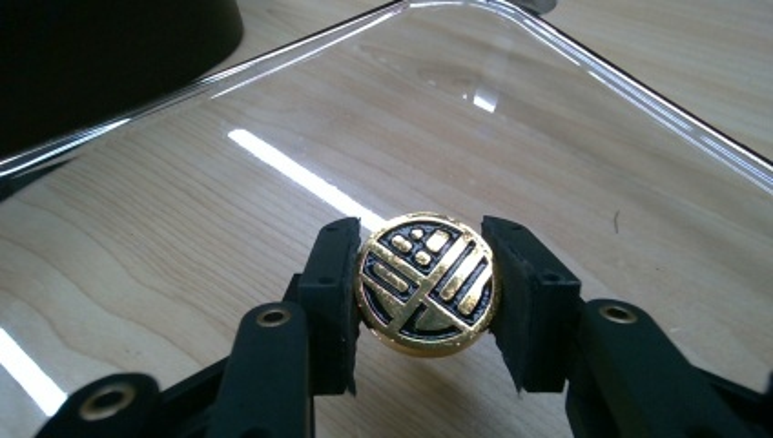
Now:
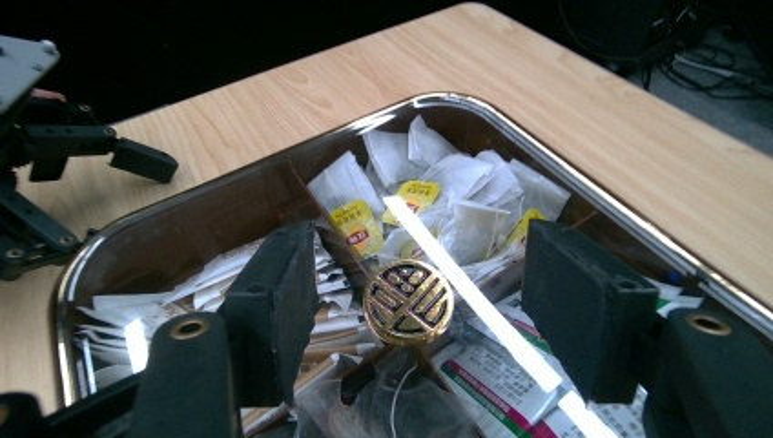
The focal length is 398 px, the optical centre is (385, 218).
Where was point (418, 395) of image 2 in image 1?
out of view
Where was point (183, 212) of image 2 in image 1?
out of view
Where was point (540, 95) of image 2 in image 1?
out of view
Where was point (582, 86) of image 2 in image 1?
out of view
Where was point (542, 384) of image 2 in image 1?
out of view
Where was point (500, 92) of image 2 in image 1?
out of view
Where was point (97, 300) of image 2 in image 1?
out of view
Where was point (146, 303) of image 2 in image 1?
out of view
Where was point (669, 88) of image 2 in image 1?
out of view
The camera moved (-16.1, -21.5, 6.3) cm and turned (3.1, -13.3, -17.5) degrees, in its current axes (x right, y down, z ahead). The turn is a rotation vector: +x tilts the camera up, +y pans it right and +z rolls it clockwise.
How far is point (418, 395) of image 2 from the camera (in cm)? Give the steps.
Match in image 1: out of view, so can't triangulate
Depth by eye ≈ 14.9 cm
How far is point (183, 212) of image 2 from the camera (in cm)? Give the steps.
Match in image 1: out of view, so can't triangulate
Depth by eye ≈ 21.2 cm
